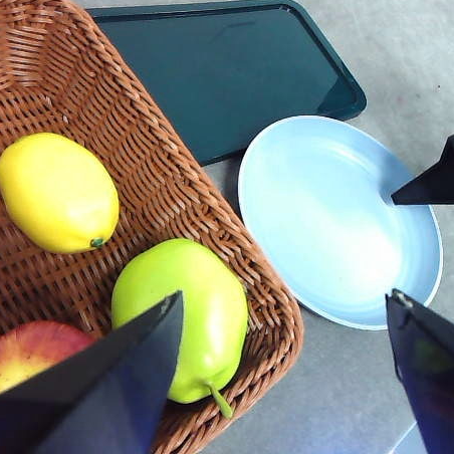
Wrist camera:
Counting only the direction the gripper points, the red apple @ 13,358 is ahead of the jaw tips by 4.2 centimeters.
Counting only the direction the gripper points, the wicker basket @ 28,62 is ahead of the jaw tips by 22.2 centimeters.
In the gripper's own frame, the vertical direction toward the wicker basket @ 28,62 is up.
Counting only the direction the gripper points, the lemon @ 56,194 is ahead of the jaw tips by 11.8 centimeters.
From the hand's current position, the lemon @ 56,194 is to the left.
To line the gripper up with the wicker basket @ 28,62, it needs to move 18.0 centimeters left.
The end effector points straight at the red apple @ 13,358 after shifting 11.3 centimeters left and 5.1 centimeters down.
